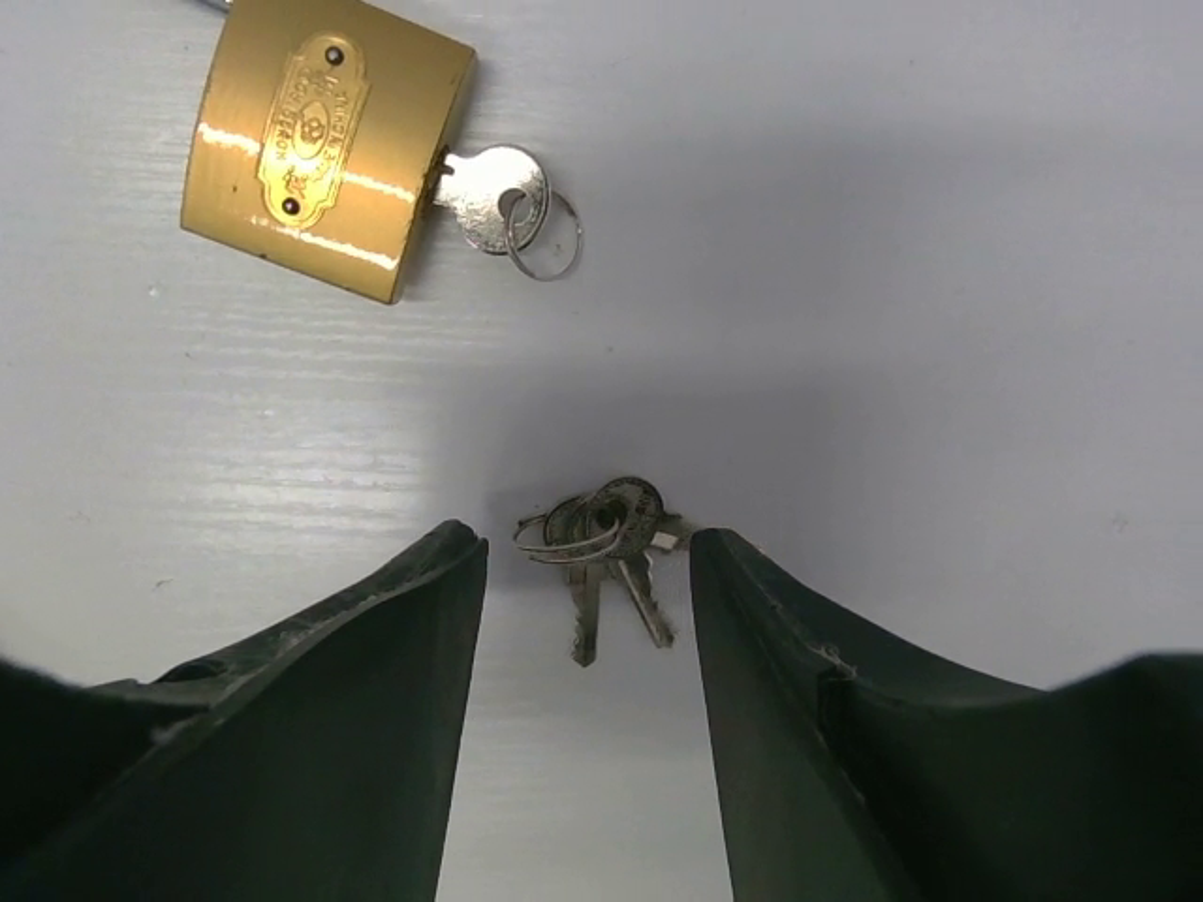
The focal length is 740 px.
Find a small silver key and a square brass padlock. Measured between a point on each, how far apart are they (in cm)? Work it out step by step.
Small silver key: at (482, 186), depth ≈ 14.0 cm
Square brass padlock: at (331, 102), depth ≈ 12.6 cm
Difference across the image ≈ 2.6 cm
Depth difference = 14.0 - 12.6 = 1.4 cm
Total distance = √(difference across the image² + depth difference²) = √(2.6² + 1.4²) = 3.0 cm
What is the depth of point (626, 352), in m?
0.158
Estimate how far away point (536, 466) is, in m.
0.164
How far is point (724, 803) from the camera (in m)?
0.115
